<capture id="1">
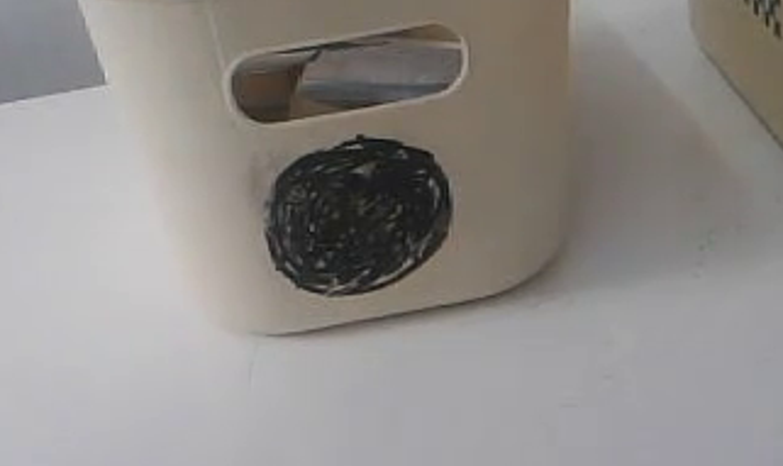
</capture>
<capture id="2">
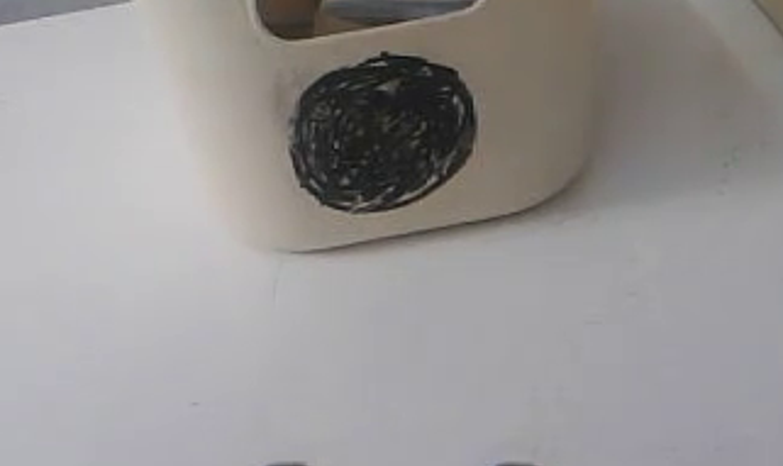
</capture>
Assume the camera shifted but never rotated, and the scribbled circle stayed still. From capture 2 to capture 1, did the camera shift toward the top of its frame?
yes

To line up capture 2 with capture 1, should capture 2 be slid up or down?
down

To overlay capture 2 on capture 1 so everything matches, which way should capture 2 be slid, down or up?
down

